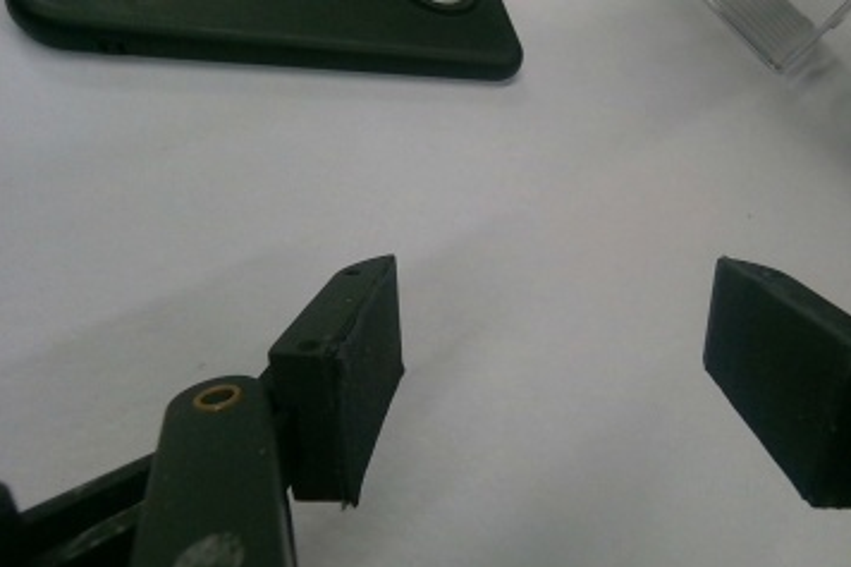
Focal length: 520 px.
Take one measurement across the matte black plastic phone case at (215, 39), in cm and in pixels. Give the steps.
True size ≈ 15.7 cm
Edge pixels: (37, 39), (517, 39)
Size in the image = 517 - 37 = 480 px
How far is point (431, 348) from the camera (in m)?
0.155
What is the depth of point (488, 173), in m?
0.193
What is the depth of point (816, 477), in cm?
7.6
